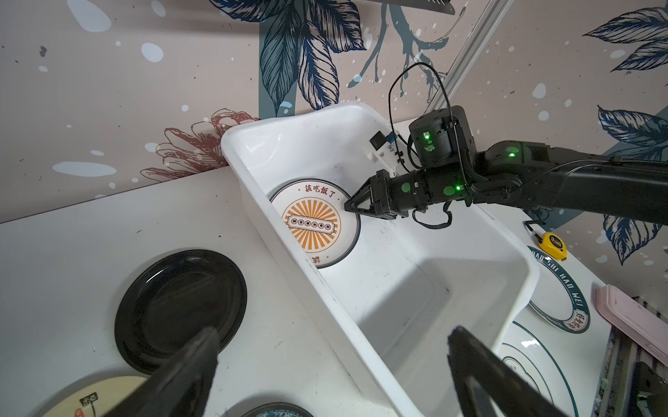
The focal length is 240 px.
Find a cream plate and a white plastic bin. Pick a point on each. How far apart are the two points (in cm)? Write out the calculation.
Cream plate: at (309, 202), depth ≈ 46.8 cm
White plastic bin: at (418, 281), depth ≈ 44.7 cm
Difference in the image plane ≈ 25.3 cm
Depth difference = 46.8 − 44.7 = 2.1 cm
Total distance = √(difference in the image plane² + depth difference²) = √(25.3² + 2.1²) = 25.4 cm
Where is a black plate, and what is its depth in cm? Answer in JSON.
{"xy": [186, 294], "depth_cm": 32.9}
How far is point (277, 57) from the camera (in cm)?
42.1
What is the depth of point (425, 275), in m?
0.46
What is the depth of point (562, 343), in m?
0.45
